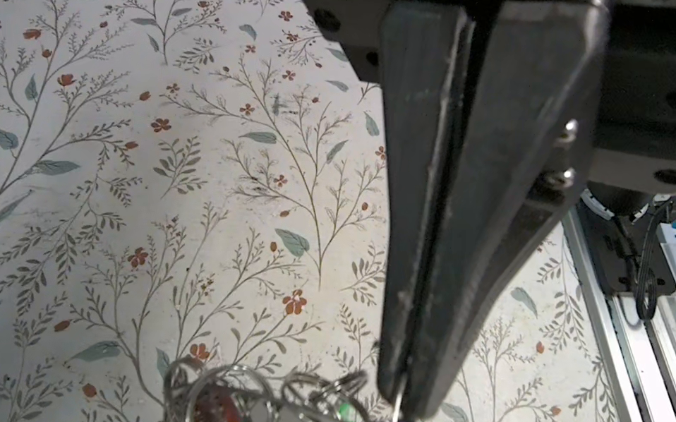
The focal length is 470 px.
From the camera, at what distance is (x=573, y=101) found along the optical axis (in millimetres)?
88

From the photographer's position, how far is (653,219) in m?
0.39

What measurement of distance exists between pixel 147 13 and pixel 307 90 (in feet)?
0.66

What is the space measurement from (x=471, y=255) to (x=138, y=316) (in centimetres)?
33.1

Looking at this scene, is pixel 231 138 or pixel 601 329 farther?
pixel 231 138

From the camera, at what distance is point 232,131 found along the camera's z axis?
1.518 feet

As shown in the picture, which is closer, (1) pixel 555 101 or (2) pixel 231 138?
(1) pixel 555 101

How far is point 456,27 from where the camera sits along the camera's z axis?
0.10 m

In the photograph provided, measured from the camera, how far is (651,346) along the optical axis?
1.266ft

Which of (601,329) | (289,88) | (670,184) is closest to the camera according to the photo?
(670,184)

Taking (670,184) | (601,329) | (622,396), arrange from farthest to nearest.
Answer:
(601,329) > (622,396) > (670,184)

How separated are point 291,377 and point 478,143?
289mm

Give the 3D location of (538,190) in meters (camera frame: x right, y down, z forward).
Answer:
(0.054, -0.005, 0.124)

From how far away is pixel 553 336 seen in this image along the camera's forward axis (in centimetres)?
38.1

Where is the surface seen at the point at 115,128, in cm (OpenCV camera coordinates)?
(-20.0, -7.2, 45.4)

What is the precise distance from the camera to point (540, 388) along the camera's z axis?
1.183 feet

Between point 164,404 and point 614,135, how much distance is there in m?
0.32

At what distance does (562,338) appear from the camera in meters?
0.38

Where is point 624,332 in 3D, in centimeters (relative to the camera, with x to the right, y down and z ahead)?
(24.4, 9.6, 38.6)

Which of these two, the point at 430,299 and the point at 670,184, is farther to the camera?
the point at 670,184

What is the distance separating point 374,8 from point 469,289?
6.6 cm

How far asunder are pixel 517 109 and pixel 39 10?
1.918 feet

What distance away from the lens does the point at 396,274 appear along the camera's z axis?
9.8 cm
